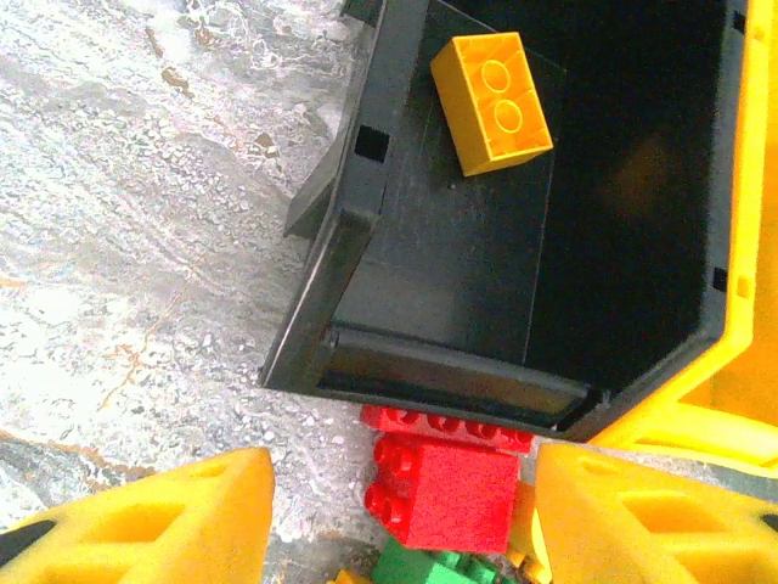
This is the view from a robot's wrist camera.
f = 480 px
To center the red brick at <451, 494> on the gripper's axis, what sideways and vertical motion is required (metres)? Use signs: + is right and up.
0.016, -0.053
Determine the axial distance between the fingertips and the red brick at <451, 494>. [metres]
0.041
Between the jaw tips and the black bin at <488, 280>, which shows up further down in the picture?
the jaw tips
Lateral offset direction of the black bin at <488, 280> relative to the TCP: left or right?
right
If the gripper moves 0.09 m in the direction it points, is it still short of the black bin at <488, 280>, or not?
yes
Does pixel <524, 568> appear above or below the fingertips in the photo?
below
